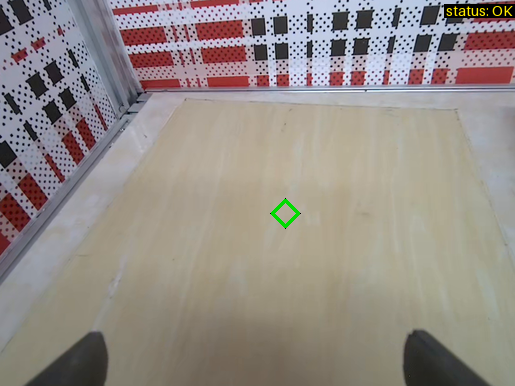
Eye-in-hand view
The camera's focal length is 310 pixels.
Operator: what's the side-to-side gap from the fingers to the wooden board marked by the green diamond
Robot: 2.5 cm right
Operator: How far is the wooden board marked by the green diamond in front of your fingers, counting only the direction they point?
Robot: approximately 14.2 cm
